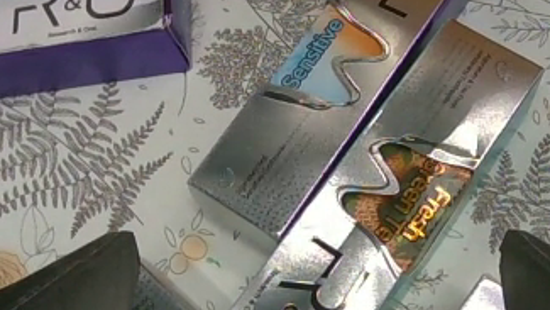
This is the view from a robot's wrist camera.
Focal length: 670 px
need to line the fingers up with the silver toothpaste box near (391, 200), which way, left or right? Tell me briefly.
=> Going by the photo, right.
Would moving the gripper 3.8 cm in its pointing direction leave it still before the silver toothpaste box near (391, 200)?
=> Yes
